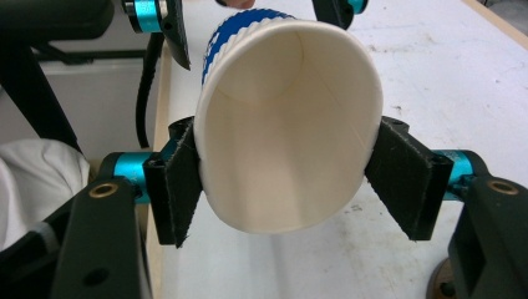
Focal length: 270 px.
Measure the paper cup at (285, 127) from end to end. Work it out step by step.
Real span ~ 7.7 cm
Opposite edges: (269, 232), (303, 20)
Apparent span = sqrt((303 - 269)**2 + (232 - 20)**2) = 215 px
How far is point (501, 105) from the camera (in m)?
0.320
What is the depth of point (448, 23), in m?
0.437
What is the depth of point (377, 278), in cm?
20.0
